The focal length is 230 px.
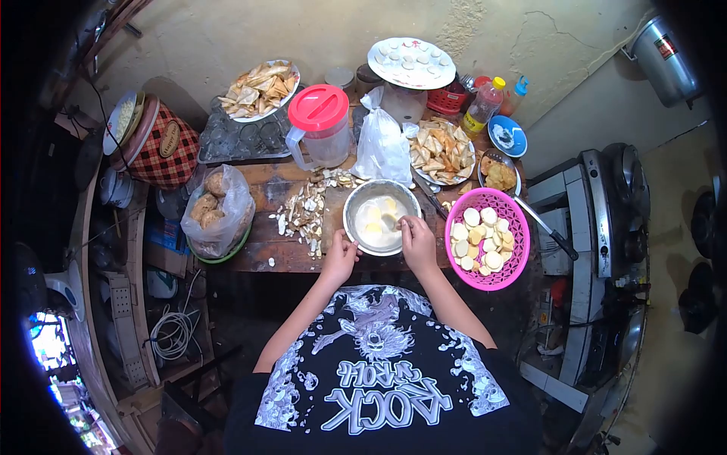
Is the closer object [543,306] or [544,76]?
[544,76]

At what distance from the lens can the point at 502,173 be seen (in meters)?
0.575

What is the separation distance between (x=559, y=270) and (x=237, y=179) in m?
1.914

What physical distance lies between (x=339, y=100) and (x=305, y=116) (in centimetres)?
7.9

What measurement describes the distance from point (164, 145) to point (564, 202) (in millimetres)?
2013

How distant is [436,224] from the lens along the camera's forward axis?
622mm

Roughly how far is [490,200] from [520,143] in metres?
0.261

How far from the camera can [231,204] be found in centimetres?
46.4

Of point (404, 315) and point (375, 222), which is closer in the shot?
point (404, 315)

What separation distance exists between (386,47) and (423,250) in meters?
0.508

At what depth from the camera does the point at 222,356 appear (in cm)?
113.1

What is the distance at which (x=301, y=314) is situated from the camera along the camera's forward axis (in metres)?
0.403

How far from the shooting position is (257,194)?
63.7 cm

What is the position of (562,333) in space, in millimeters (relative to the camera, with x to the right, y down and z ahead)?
(1431, 791, 1185)

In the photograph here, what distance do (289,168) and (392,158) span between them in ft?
1.012

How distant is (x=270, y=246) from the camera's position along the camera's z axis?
609mm

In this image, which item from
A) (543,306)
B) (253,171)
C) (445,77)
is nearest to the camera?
(445,77)

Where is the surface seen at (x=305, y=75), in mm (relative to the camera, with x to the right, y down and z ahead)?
(-223, -505, 623)

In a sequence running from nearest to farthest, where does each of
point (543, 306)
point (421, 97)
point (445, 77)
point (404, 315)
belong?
1. point (404, 315)
2. point (445, 77)
3. point (421, 97)
4. point (543, 306)

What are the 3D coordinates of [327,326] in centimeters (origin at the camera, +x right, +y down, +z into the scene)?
(-6.2, 13.3, 29.6)

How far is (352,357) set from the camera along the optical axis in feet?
0.792

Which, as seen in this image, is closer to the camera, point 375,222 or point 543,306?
point 375,222

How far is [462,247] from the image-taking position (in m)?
0.596
